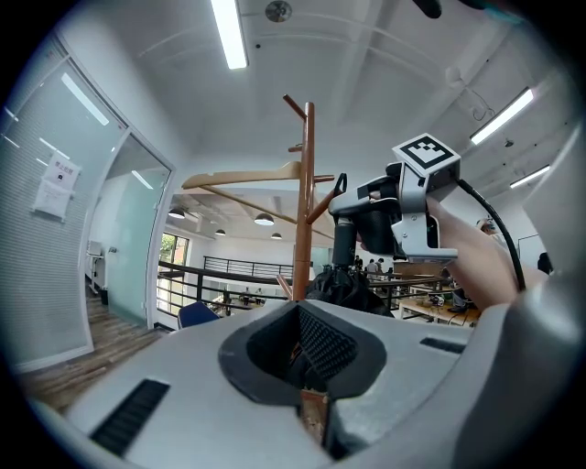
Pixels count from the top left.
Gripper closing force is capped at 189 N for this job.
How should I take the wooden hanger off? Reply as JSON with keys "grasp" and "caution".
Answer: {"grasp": "close gently on the wooden arm and lift it clear of the peg", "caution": "don't pull sideways, the stand could tip"}
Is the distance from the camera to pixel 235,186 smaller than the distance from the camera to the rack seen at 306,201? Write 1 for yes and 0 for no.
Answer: 0
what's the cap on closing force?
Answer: 189 N
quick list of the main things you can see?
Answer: wooden coat stand, hanger, black umbrella-like item, glass door, railing, ceiling lights, hand with a marker device
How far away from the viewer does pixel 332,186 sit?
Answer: About 1.91 metres
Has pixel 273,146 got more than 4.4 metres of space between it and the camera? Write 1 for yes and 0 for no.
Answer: 0
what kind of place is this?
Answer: an indoor office or workshop space
